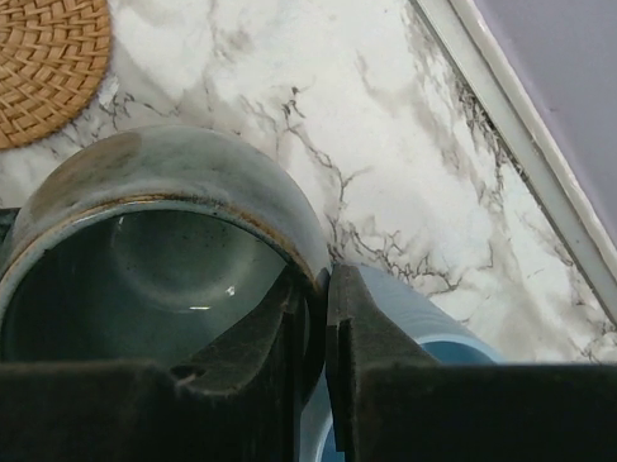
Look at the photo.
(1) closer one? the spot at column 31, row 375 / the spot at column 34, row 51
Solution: spot at column 31, row 375
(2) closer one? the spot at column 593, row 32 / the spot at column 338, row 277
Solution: spot at column 338, row 277
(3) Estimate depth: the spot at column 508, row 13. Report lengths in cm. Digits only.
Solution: 26.2
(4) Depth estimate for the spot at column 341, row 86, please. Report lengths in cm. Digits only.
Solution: 24.8
